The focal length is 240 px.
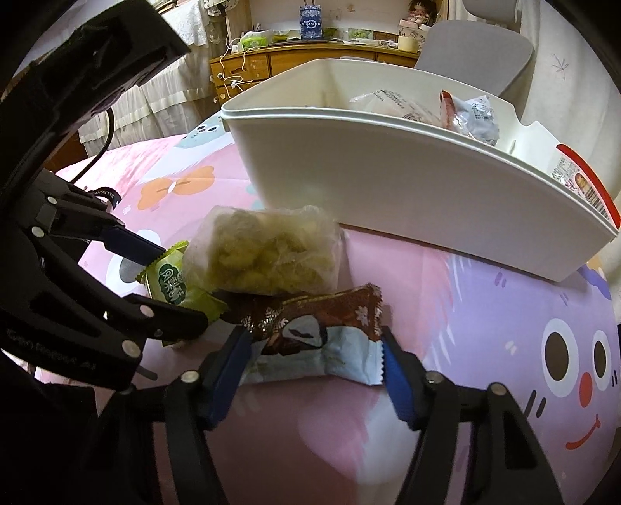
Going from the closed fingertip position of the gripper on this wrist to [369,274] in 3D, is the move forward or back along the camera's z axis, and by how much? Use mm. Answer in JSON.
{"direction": "forward", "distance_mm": 20}

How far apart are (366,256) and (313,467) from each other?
0.435 feet

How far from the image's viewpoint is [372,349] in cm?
10.5

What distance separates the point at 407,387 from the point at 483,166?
10.8 centimetres

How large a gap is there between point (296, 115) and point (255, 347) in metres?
0.12

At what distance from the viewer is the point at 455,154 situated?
91mm

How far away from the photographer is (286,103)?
0.623 ft

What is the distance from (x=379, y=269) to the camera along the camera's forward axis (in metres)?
0.15

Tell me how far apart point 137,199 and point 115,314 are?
22.6cm

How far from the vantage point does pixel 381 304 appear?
137 millimetres

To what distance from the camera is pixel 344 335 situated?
0.11 meters

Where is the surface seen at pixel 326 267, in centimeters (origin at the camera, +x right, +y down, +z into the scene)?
(0.8, 0.0, 13.5)

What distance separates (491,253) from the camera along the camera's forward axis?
13.8cm

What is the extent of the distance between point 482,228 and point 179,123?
151.1cm

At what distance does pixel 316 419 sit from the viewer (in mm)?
103

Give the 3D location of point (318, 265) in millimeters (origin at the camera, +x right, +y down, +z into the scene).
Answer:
(4, -1, 135)

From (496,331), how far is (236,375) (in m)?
0.16

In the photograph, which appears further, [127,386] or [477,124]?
[477,124]

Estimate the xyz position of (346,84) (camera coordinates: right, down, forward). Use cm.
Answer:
(4.8, -25.4, 25.7)

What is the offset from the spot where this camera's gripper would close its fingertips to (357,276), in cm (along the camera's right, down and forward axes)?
(2.8, -3.1, 1.9)

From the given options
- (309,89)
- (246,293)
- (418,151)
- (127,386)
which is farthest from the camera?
(309,89)

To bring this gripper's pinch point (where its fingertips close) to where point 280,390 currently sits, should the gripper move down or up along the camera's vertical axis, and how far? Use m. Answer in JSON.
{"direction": "down", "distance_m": 0.028}

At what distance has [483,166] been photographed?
0.09 meters

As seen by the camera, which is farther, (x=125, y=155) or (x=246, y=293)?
(x=125, y=155)

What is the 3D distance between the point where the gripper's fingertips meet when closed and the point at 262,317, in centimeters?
3.0

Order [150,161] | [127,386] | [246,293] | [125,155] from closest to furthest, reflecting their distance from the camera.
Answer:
[127,386], [246,293], [150,161], [125,155]

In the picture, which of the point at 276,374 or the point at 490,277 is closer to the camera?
the point at 276,374
